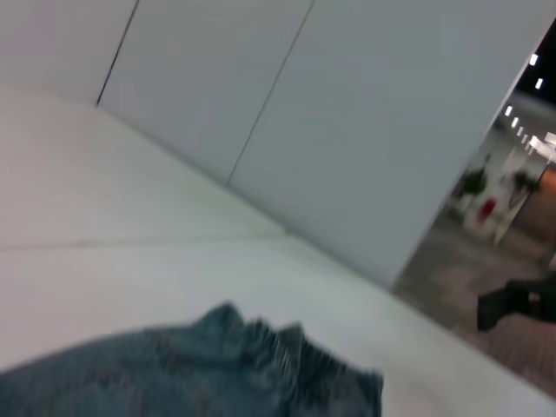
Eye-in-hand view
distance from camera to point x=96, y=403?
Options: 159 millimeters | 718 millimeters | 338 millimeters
338 millimeters
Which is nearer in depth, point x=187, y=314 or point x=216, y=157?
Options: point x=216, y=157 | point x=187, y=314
point x=187, y=314
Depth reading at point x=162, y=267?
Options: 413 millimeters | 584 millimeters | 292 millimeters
584 millimeters
